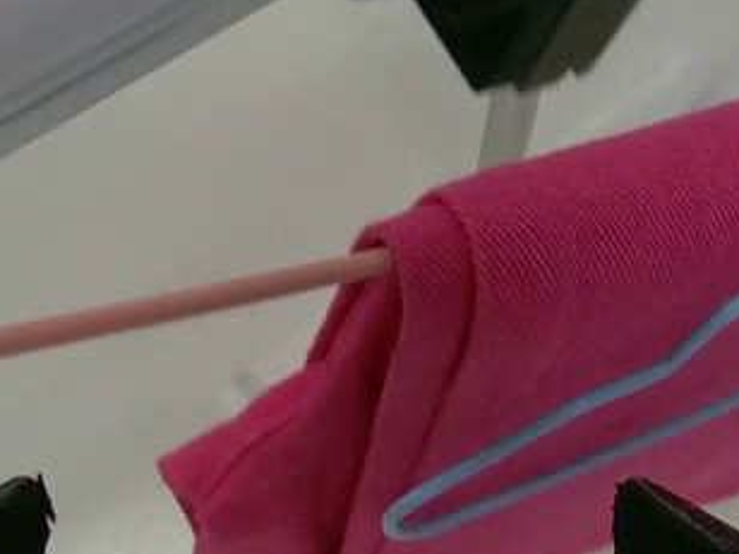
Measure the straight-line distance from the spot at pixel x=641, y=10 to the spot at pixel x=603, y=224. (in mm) Roughly 546 millimeters in a straight line.
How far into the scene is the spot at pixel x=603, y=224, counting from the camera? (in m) 0.18 meters or so.
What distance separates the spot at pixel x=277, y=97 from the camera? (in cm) I'd say 64 centimeters.
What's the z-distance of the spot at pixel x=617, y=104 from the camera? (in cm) The spot at pixel x=617, y=104 sits about 62 centimeters away.
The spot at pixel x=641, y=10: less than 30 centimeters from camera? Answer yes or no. no
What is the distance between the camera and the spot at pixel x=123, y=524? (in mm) The camera is 480 millimeters from the spot at pixel x=123, y=524.
